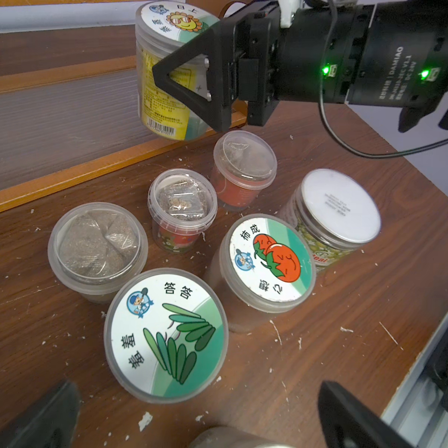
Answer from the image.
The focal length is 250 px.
I want to touch the jar seen at (x=159, y=105). How should I move, in my own frame? -> 36 mm left / 87 mm up / 230 mm forward
